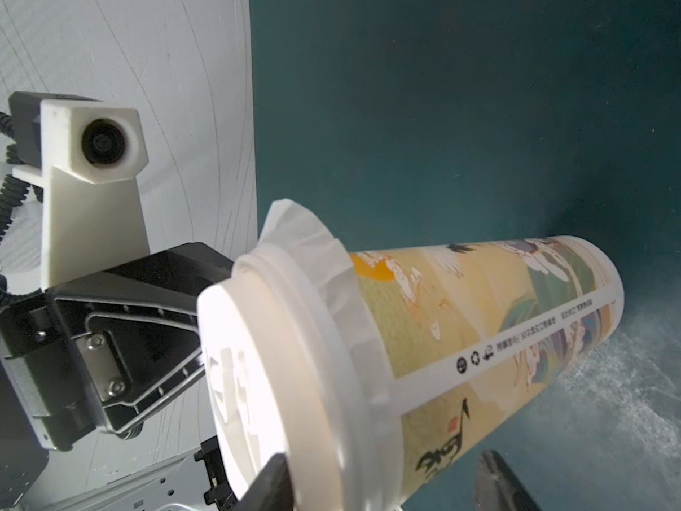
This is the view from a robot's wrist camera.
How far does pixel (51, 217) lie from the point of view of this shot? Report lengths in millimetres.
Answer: 166 millimetres
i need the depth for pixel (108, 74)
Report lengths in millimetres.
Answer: 539 millimetres
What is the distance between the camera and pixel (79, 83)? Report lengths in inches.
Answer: 21.0 inches
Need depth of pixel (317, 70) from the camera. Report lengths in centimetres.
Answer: 41.7 centimetres
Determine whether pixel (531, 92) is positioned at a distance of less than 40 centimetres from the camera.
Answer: yes
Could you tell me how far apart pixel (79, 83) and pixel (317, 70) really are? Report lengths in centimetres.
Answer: 33.9 centimetres
